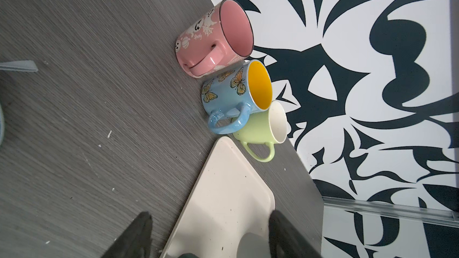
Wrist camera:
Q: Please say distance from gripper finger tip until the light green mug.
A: 285 millimetres
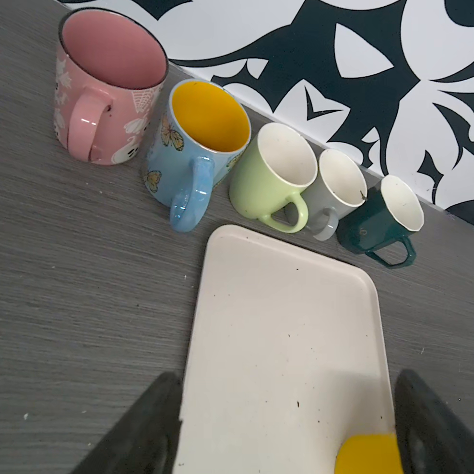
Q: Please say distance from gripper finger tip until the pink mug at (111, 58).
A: 341 millimetres
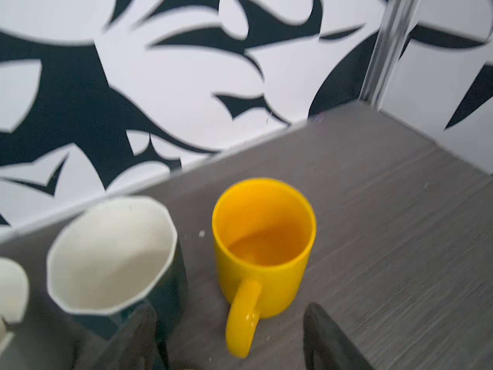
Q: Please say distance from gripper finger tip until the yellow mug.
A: 150 millimetres
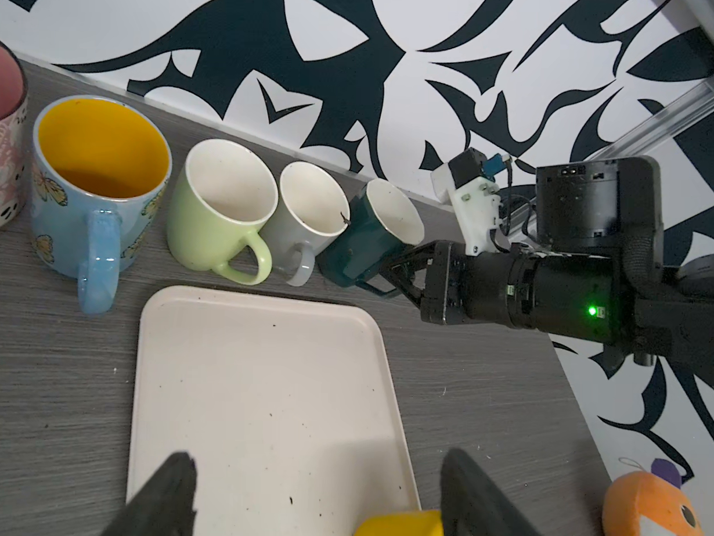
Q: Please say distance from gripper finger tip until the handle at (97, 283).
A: 210 millimetres
